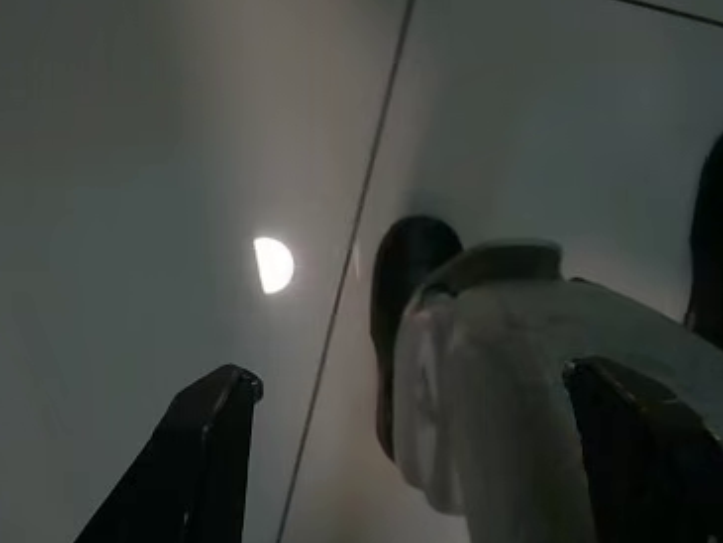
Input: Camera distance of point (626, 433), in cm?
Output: 9.7 cm
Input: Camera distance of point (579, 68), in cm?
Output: 59.3 cm
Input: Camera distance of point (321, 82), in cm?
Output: 58.7 cm
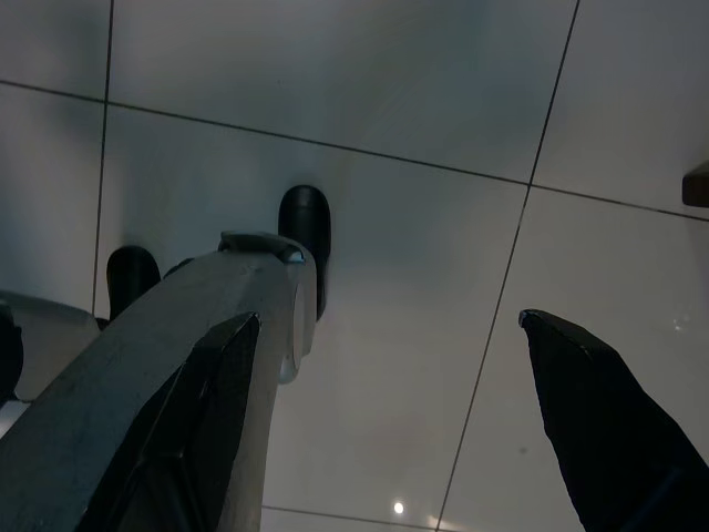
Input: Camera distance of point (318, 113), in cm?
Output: 54.7 cm
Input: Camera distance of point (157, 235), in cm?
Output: 58.4 cm
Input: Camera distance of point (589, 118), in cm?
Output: 55.7 cm
